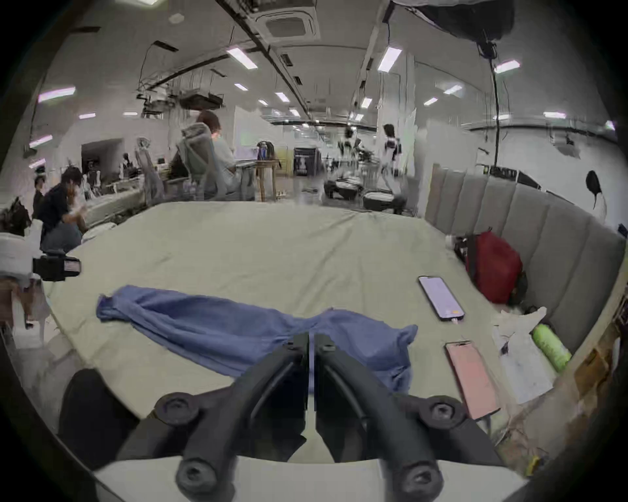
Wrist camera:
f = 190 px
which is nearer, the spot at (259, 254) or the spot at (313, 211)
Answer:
Pretty sure it's the spot at (259, 254).
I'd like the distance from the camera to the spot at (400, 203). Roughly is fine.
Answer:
The camera is 2715 mm from the spot at (400, 203).
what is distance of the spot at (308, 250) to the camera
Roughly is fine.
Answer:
It's 576 mm away.
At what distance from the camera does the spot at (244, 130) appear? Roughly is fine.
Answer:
Somewhere near 5886 mm.
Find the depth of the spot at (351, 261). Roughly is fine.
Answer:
Roughly 532 mm from the viewpoint.
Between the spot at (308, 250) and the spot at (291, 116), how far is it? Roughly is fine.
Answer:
Looks like 7929 mm.
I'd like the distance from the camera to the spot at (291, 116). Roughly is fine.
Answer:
About 6260 mm.
